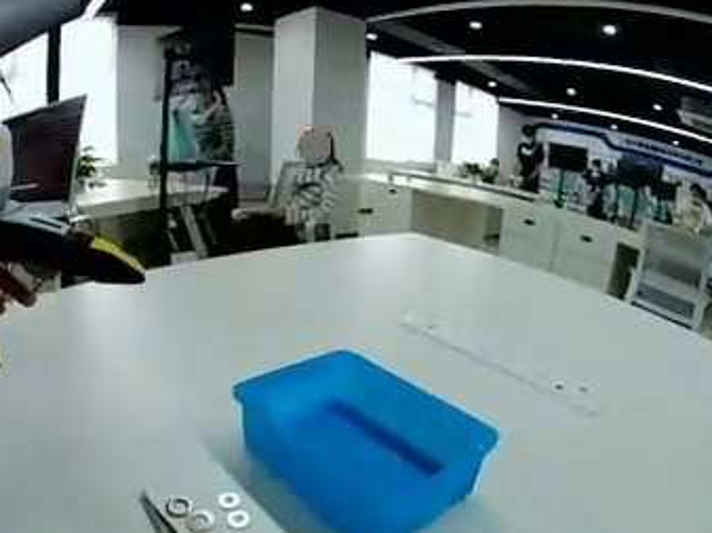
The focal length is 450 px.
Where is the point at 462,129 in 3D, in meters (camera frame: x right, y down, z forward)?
(1.556, -2.038, 6.182)

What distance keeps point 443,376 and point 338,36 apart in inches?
177.03

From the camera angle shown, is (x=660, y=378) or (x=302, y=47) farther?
(x=302, y=47)

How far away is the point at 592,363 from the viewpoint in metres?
0.556

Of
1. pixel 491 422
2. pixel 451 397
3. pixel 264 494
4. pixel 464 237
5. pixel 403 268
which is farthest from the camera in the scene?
pixel 464 237

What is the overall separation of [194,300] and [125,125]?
398.7cm

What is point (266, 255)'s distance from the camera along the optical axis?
3.084ft

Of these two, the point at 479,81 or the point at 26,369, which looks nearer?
the point at 26,369

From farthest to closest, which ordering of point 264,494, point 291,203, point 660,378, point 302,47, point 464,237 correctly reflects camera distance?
point 302,47, point 464,237, point 291,203, point 660,378, point 264,494

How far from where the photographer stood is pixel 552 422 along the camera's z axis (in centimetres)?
40.1

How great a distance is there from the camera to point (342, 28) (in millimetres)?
4193

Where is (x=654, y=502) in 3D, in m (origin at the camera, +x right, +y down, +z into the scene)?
(0.271, 0.181, 0.285)

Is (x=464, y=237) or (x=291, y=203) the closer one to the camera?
(x=291, y=203)

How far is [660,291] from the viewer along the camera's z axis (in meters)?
2.052

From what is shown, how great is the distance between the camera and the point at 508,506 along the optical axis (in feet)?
0.927

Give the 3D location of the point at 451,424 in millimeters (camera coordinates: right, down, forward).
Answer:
(74, 115, 313)

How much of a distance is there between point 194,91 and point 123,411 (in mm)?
1839

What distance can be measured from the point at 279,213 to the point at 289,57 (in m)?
2.563

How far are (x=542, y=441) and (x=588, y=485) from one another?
0.221ft

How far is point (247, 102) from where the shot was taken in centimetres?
444.9

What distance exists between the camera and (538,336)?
24.82 inches

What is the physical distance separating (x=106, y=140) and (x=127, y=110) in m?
0.354

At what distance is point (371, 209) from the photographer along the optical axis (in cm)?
388.4
